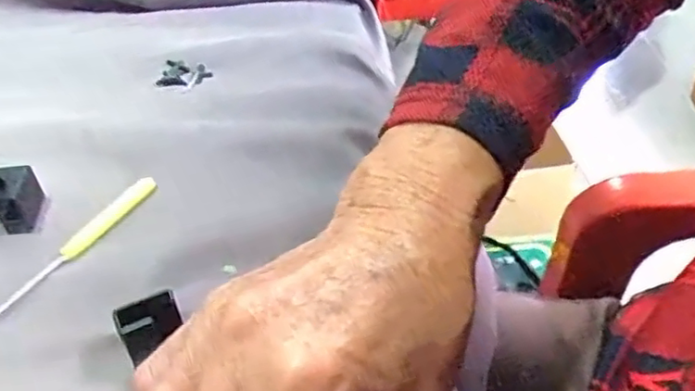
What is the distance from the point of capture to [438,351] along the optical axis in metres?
0.19

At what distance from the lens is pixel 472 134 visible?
0.736 ft

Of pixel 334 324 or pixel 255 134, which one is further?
pixel 255 134

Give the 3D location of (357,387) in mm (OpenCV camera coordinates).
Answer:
(3, 50, 165)

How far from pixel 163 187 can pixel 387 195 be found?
182mm

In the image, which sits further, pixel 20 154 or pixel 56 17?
pixel 56 17

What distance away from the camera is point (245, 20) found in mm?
504

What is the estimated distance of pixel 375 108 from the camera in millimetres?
393

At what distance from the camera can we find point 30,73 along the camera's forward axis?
0.47m

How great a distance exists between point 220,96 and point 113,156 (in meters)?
0.09

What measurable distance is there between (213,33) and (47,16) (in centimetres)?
15.9

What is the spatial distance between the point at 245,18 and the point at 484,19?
0.30 metres

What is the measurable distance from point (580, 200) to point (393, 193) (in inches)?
9.09

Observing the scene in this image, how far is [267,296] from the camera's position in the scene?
0.18 meters

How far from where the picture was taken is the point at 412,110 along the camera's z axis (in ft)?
0.78

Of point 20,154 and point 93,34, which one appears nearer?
point 20,154

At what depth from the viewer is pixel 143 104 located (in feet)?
1.39

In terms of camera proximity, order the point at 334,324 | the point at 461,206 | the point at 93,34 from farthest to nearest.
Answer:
the point at 93,34
the point at 461,206
the point at 334,324

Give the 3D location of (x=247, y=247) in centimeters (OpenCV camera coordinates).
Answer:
(-5.0, 2.6, 31.5)

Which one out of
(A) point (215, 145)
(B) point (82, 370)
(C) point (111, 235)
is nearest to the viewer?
(B) point (82, 370)

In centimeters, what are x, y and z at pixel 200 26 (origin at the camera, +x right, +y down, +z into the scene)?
(-11.7, -13.5, 50.2)

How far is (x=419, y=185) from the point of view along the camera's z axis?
214mm

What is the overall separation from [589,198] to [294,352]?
0.972ft
